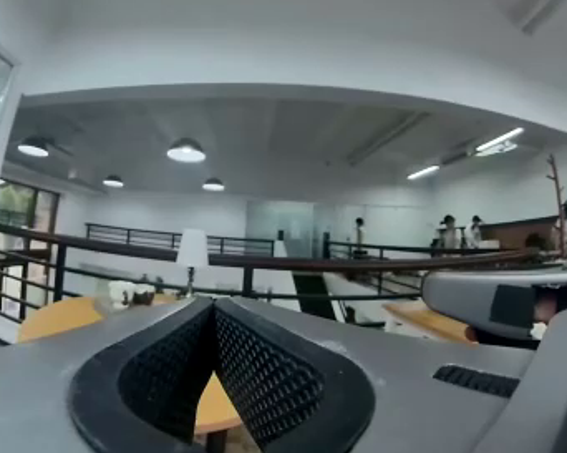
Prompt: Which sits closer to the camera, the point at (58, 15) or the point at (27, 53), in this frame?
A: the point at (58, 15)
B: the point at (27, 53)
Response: B

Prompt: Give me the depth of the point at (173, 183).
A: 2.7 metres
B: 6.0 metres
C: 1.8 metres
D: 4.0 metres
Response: B

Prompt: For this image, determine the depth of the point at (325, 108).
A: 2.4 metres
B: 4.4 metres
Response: B

